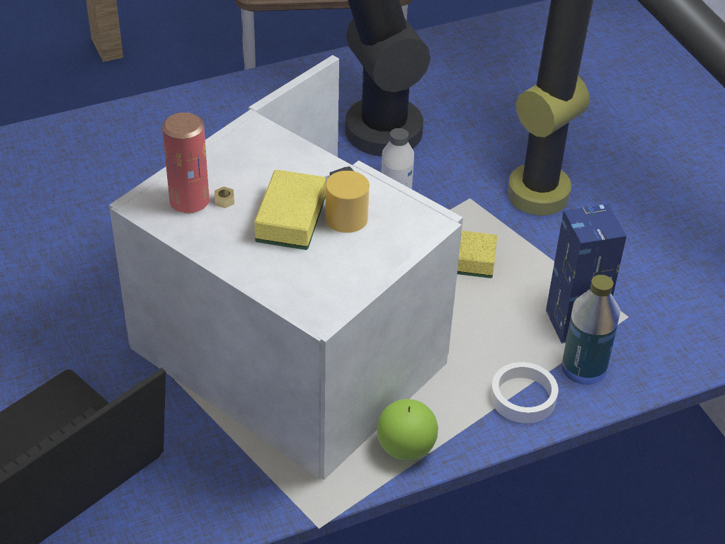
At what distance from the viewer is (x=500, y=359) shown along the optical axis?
1.963 meters

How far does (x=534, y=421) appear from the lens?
1.877m

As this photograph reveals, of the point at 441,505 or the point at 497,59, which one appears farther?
the point at 441,505

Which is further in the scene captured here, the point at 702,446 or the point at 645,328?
the point at 702,446

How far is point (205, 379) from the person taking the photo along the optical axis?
73.05 inches

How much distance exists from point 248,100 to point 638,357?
86.9cm

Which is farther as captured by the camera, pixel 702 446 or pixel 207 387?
pixel 702 446

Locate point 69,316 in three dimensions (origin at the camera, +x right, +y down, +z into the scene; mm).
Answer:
(-443, 68, 2002)

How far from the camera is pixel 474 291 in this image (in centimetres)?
206.3

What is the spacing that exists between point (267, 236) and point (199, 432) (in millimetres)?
320

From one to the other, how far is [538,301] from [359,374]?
43.6 cm

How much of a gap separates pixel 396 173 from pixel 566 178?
0.291 meters

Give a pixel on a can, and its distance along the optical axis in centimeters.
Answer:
(186, 162), 169.7 centimeters

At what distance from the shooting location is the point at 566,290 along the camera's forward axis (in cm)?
193.3

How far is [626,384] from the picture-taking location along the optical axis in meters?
1.934

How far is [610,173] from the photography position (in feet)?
7.469

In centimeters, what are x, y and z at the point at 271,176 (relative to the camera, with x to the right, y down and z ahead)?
(-12.5, -13.2, 182.2)

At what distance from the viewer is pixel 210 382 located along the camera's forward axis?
185.0 cm
